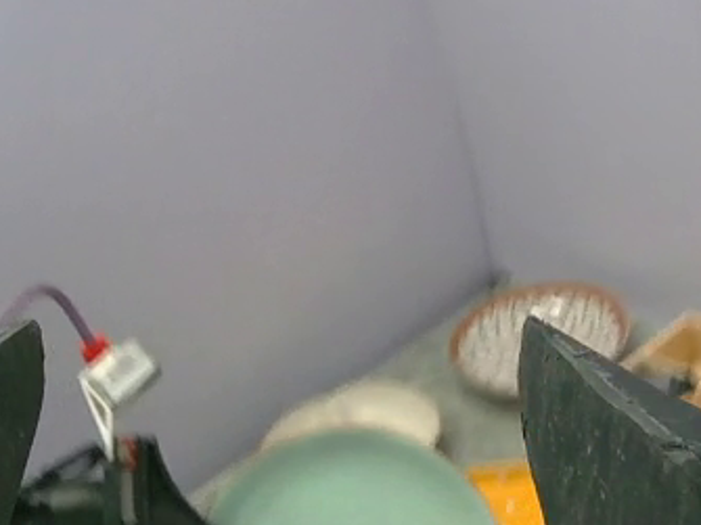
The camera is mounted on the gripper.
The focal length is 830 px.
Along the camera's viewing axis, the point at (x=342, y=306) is 41.7 inches out.
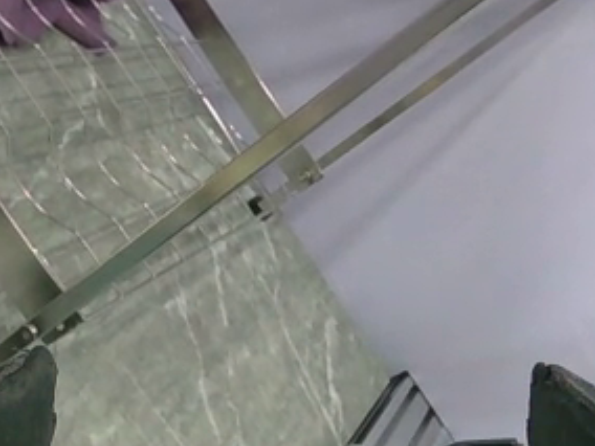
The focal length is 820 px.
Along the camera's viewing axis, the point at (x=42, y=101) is 23.1 inches out.
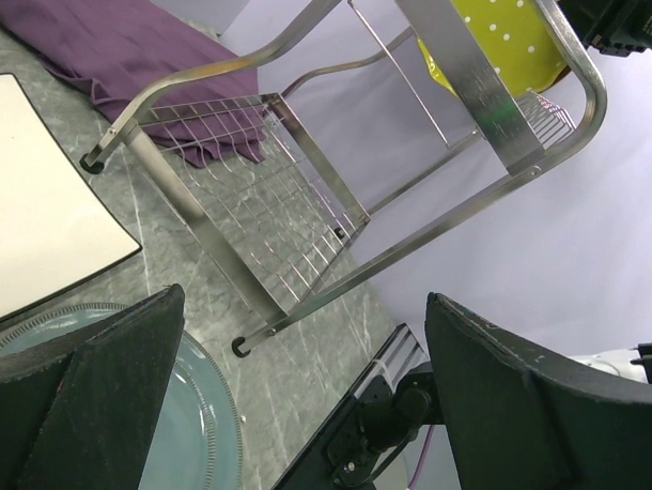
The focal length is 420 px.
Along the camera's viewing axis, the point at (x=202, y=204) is 22.0 inches out.
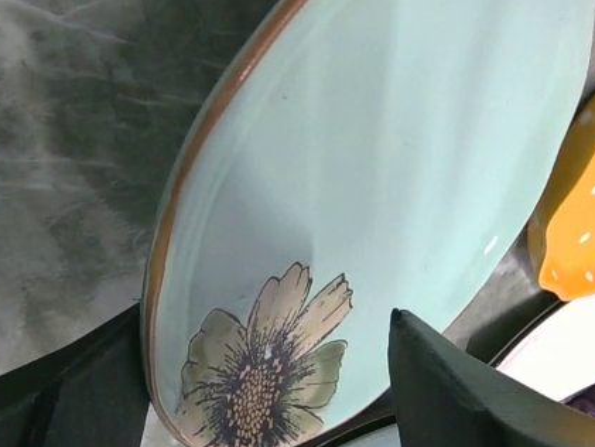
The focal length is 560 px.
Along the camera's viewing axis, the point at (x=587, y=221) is 12.2 inches out.
